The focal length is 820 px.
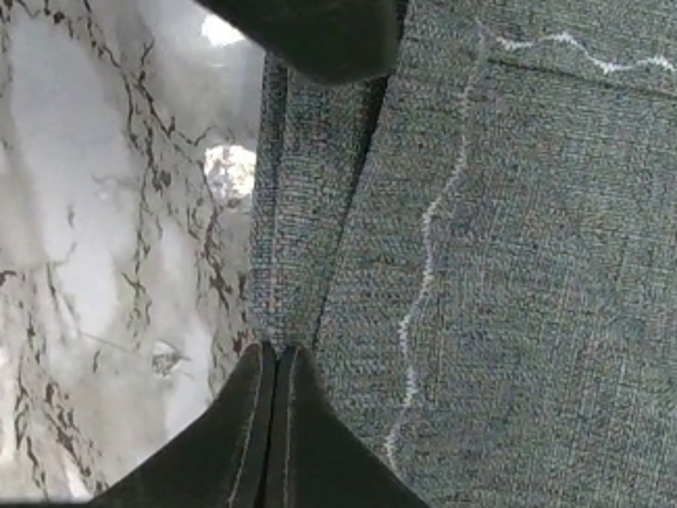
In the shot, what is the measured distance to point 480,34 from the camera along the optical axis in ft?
0.593

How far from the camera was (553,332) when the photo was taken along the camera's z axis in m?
0.179

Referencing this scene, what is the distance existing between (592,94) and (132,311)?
0.375 ft

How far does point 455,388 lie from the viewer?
17.8 centimetres

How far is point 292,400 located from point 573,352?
0.283 feet

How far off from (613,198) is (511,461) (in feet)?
0.203

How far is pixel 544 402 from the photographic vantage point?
7.01 inches

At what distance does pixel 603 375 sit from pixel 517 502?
34mm

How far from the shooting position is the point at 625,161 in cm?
18.2

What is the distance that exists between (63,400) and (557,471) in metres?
0.112

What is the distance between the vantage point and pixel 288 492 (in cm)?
8.2

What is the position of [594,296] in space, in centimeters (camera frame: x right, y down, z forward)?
(5.6, 0.9, 17.9)

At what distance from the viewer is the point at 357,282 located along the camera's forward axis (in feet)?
0.560

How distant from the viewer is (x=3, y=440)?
0.604ft

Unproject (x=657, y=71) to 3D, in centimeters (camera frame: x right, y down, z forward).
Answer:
(7.0, -4.0, 18.2)

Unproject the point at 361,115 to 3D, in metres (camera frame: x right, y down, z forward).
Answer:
(0.005, -0.029, 0.173)

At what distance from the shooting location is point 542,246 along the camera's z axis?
0.180 meters

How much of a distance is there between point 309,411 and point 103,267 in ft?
0.304
